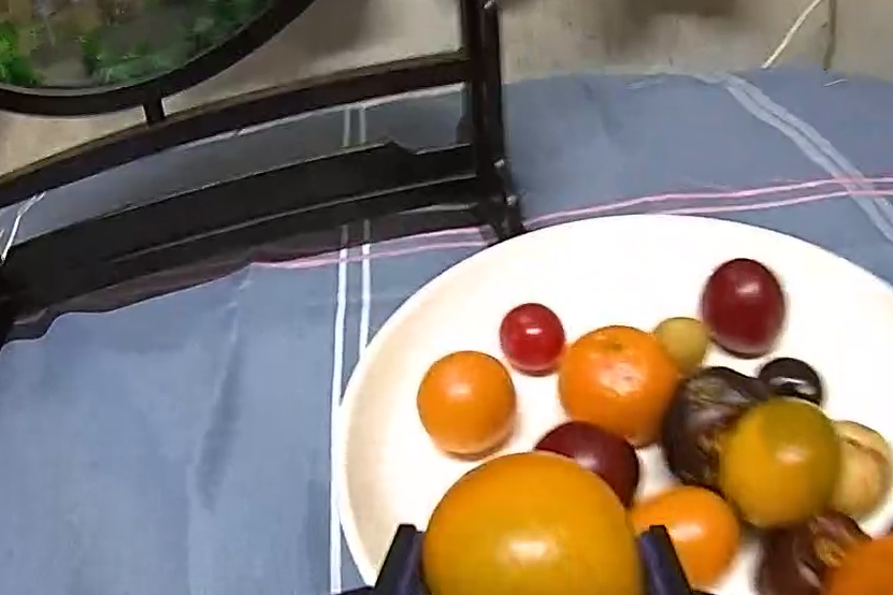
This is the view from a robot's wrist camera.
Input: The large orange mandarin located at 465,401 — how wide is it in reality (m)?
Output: 0.035 meters
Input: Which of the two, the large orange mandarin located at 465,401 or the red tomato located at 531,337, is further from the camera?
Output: the red tomato
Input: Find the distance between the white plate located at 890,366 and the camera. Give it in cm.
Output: 26.1 centimeters
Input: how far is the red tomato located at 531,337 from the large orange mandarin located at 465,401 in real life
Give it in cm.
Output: 5.2 centimeters
